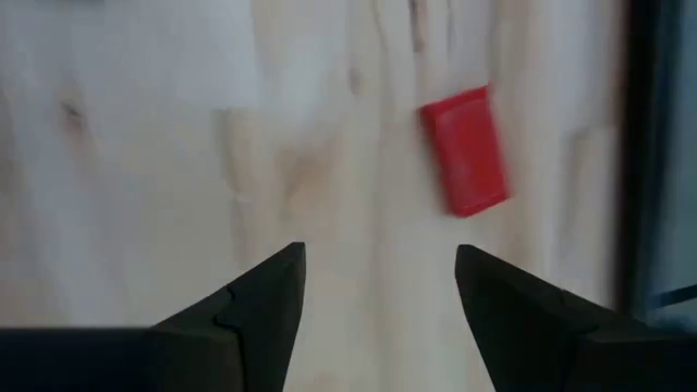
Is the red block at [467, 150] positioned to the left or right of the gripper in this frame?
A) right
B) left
A
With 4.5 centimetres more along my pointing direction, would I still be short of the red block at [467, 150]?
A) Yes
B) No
A
